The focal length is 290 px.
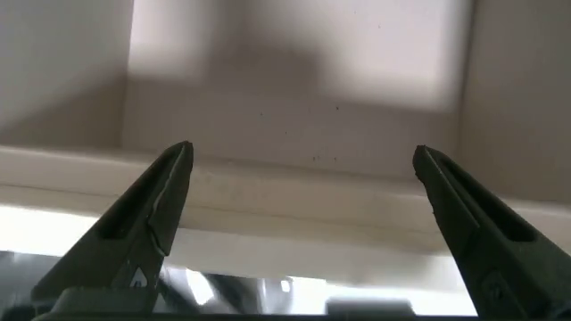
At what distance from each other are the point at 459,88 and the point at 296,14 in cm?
16.7

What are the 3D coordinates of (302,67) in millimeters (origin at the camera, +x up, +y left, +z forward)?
(87, -17, 274)

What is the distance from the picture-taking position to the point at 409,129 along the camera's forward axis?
10.85 inches

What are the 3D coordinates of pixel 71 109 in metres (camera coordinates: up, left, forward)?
(0.036, 0.151, 0.206)

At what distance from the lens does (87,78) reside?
0.22 m

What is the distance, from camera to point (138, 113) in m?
0.27

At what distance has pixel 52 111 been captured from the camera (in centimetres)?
19.1

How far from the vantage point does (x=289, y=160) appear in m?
0.28

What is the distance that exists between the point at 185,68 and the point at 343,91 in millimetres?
151

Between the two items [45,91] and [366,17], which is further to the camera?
[366,17]

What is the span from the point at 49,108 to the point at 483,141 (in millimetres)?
318

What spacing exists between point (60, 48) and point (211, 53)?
119mm

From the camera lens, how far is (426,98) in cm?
27.4

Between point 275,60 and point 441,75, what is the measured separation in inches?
6.16

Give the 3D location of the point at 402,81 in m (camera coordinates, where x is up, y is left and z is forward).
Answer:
(0.074, -0.111, 0.274)

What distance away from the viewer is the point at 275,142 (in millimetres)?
276

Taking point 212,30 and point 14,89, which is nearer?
point 14,89

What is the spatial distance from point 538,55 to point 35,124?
0.33m

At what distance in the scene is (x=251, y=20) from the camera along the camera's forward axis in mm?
272

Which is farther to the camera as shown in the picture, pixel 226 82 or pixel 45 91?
pixel 226 82

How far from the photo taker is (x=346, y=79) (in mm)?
275
